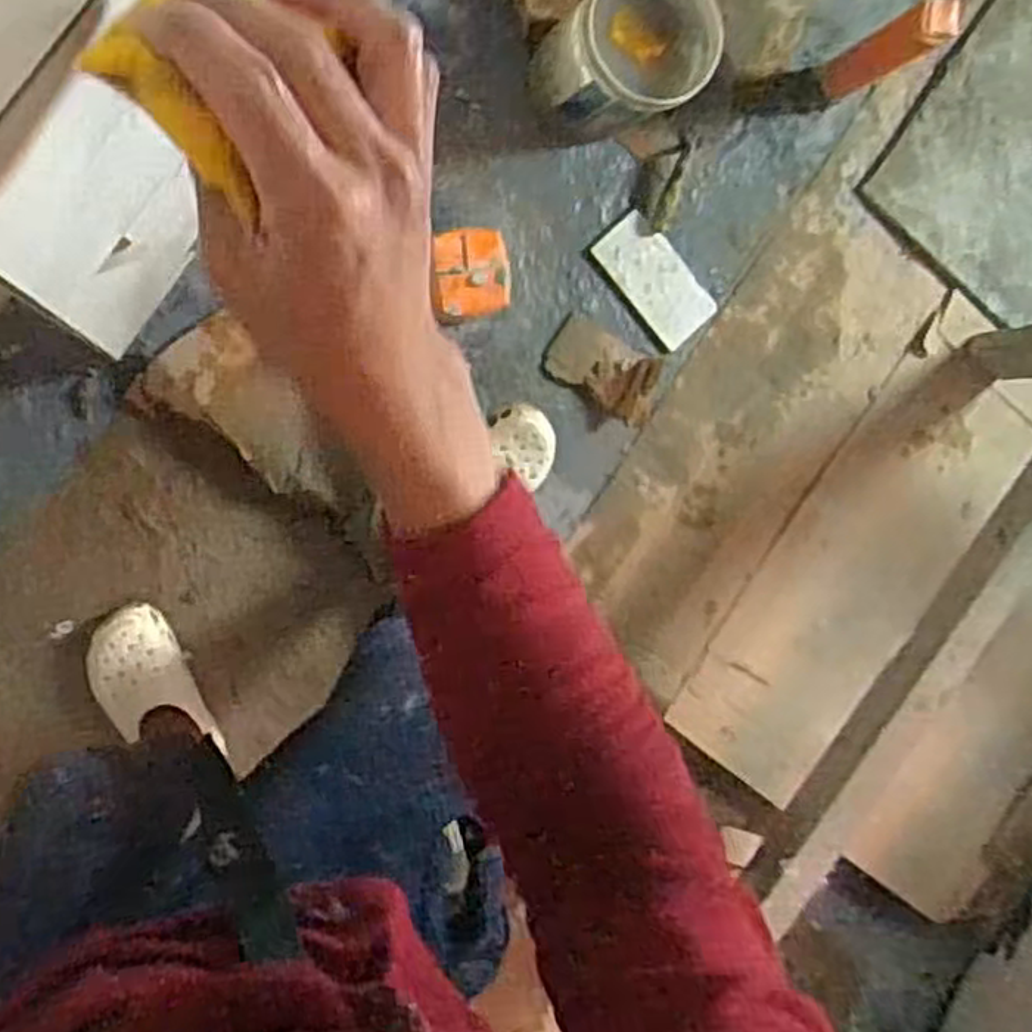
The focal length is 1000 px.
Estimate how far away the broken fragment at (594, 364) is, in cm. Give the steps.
Edge pixels: (549, 342), (652, 401)
Actual span ≈ 16.1 cm
Apparent span = √((652 − 549)² + (401 − 342)²) = 119 px
Distance = focal length × actual span / apparent span = 1000 × 16.1 / 119 = 135.3 cm
